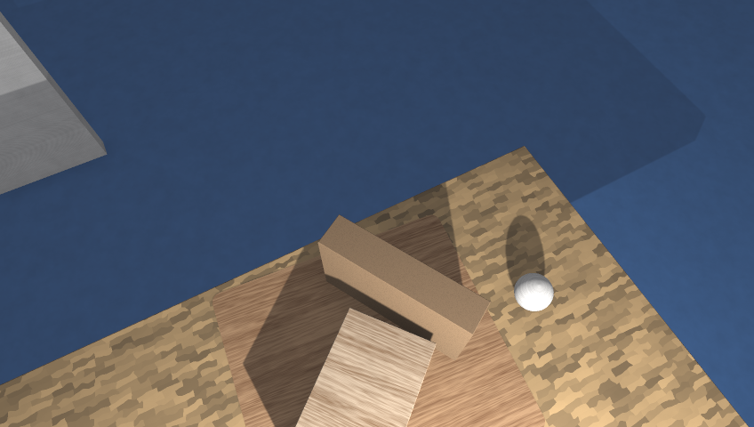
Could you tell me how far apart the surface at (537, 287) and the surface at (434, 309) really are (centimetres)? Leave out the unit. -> 19.6
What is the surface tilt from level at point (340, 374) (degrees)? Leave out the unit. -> 0
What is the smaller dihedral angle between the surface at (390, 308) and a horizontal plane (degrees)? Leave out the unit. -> 90
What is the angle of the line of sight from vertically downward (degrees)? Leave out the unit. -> 28
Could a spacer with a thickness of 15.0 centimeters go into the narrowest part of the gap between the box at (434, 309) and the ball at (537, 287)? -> No
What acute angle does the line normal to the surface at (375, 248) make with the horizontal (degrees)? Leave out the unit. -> 90
